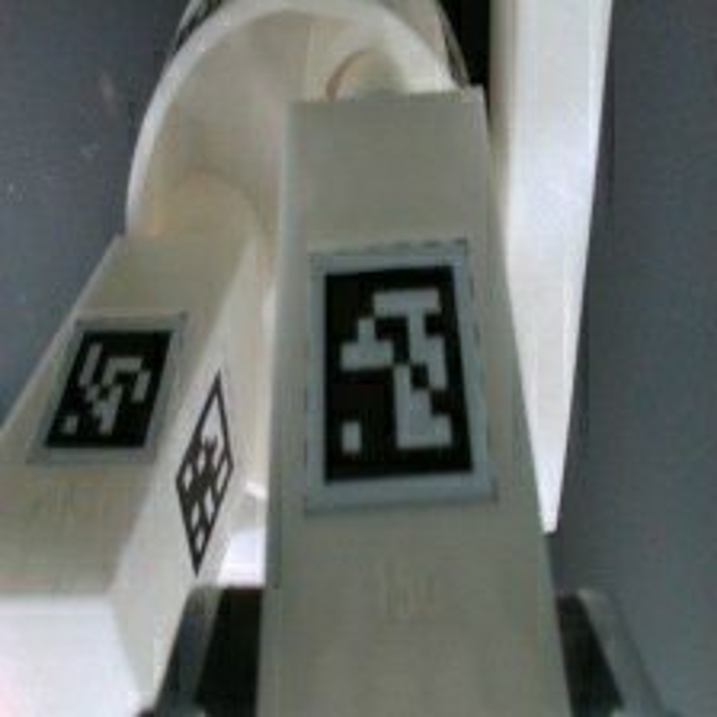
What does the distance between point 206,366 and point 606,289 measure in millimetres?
139

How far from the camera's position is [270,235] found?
6.09 inches

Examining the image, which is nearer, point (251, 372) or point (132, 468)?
point (132, 468)

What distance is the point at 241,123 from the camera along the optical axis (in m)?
0.143

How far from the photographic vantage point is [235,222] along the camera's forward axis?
143 mm

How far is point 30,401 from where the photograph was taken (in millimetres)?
107

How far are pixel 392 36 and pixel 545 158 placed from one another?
4.1 centimetres

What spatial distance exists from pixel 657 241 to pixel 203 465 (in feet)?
0.499

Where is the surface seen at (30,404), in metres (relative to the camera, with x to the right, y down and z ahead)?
(-0.070, 0.006, 0.106)

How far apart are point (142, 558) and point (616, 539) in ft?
0.697

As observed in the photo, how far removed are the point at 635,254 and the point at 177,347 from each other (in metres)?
0.149

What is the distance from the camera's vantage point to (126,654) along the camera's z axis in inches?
3.63

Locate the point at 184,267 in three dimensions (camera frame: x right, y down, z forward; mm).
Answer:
(-44, -12, 125)

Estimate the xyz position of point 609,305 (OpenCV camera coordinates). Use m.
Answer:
(0.088, -0.009, 0.182)

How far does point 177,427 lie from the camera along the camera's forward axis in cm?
10.4

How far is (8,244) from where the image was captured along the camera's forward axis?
16.9 cm

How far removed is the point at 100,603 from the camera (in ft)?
0.283

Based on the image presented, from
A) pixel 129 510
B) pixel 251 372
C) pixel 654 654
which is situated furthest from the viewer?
pixel 654 654

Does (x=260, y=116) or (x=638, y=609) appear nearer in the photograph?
(x=260, y=116)

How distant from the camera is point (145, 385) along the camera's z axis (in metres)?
0.107

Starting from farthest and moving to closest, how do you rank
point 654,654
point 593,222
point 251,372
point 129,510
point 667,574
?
point 654,654 > point 667,574 > point 593,222 > point 251,372 > point 129,510

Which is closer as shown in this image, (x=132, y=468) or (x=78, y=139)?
(x=132, y=468)
